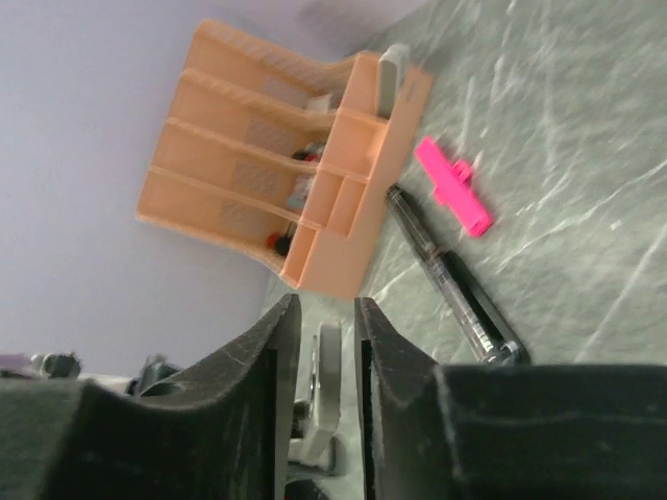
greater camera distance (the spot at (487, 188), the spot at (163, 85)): spot at (163, 85)
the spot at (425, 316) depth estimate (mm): 494
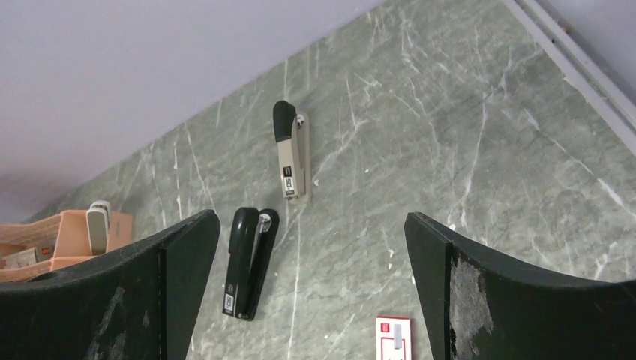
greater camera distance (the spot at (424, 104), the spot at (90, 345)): spot at (424, 104)
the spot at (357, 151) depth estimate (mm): 467
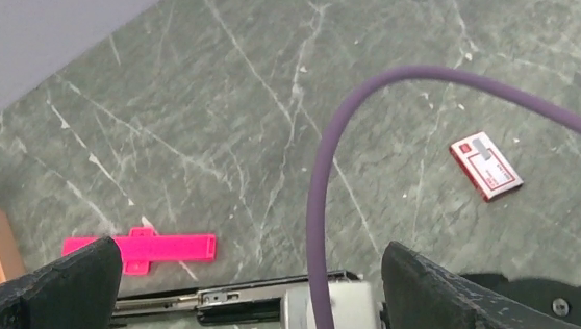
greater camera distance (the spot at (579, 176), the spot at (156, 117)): spot at (156, 117)
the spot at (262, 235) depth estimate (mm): 454
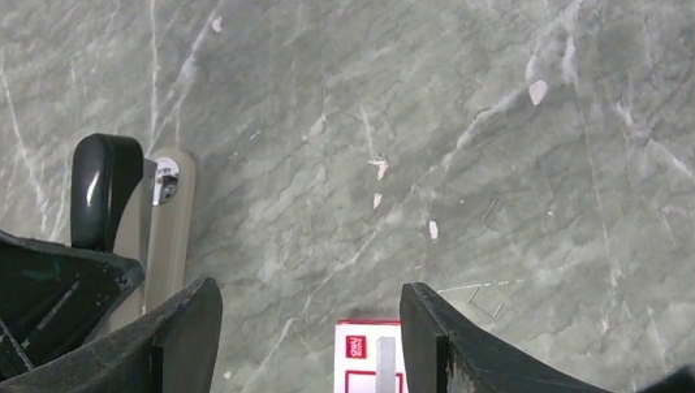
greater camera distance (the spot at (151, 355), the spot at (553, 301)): spot at (553, 301)
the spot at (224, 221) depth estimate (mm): 307
